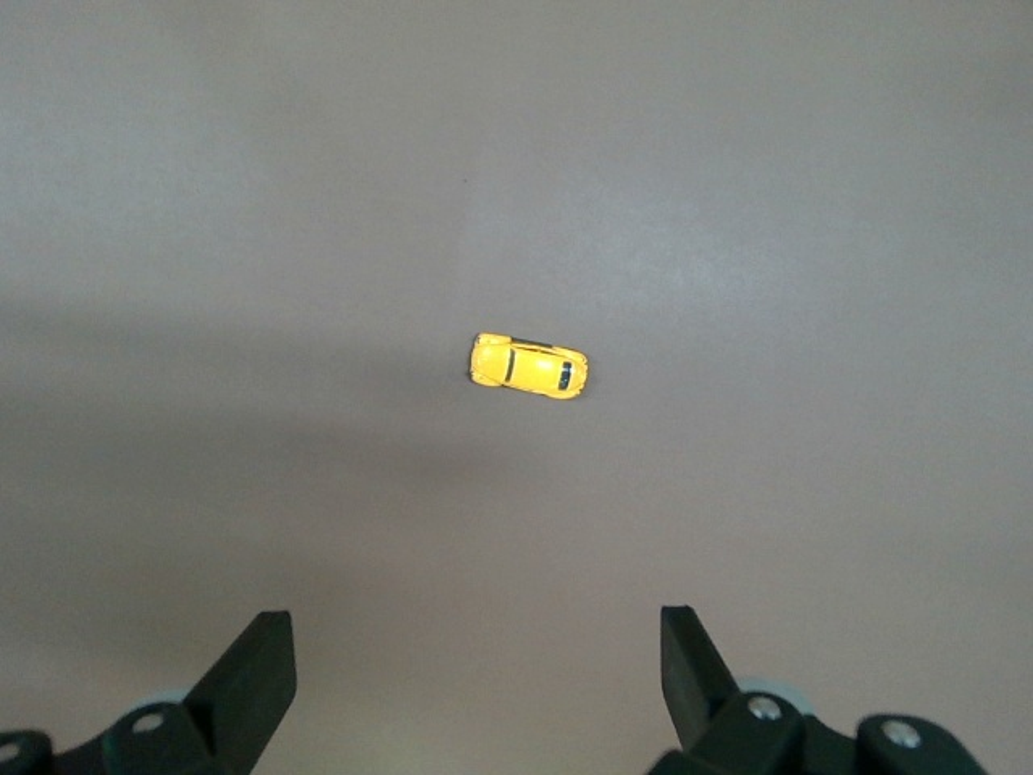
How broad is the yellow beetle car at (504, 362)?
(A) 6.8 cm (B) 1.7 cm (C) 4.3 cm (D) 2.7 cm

(C)

